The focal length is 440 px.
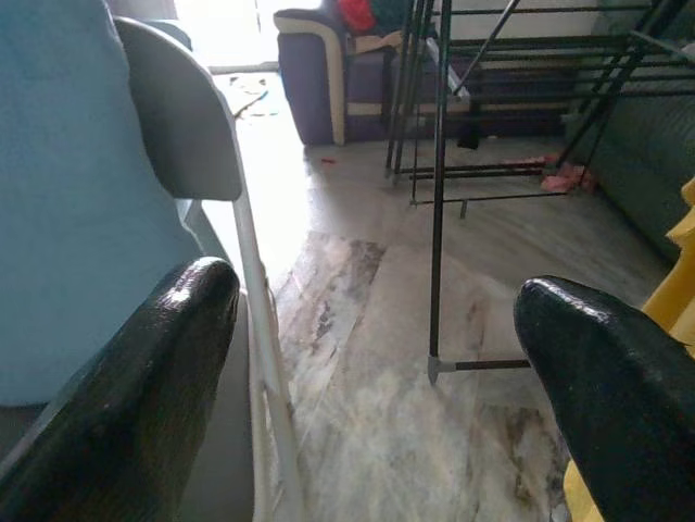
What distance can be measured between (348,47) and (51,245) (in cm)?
127.5

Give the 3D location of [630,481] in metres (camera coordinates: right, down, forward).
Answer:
(0.042, 0.033, 0.065)

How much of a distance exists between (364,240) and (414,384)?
45.8 centimetres

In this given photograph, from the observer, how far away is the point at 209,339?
82 mm

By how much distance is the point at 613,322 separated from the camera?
0.235 ft

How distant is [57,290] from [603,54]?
3.831 feet

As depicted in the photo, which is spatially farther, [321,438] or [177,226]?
[321,438]

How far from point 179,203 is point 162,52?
0.471ft

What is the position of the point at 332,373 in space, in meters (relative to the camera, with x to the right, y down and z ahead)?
(-0.033, 0.237, 0.907)

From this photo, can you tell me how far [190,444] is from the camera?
3.01 inches

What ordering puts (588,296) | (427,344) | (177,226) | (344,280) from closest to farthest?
(588,296), (177,226), (427,344), (344,280)

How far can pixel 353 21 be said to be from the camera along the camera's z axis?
1.457 m

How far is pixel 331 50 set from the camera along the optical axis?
138.5cm

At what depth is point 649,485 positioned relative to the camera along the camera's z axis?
0.200 ft

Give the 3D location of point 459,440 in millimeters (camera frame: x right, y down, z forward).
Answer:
(202, 331, 793)

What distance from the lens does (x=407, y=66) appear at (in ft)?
3.479

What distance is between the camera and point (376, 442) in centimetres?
79.5

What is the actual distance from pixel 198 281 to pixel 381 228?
1173 mm

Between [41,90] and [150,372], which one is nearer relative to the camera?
[150,372]

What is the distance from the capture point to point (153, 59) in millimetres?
416

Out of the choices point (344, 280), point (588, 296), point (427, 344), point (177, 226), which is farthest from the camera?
point (344, 280)
